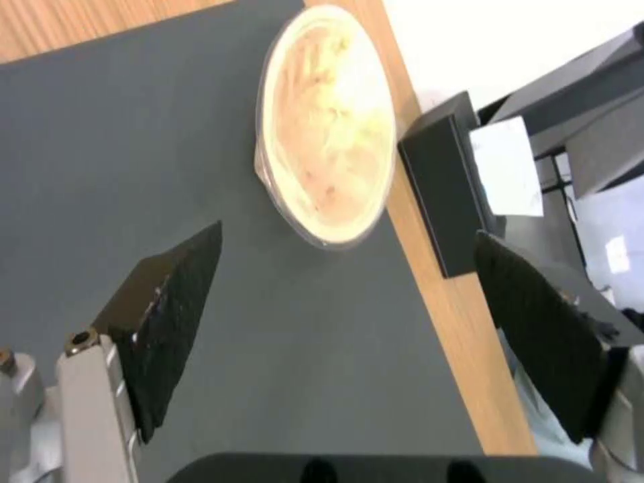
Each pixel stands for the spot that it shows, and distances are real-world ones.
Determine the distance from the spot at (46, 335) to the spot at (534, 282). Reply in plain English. Around 226 millimeters, point to point.
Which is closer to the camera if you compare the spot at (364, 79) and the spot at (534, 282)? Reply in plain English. Pretty sure it's the spot at (534, 282).
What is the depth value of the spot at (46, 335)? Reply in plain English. Close to 174 millimeters.
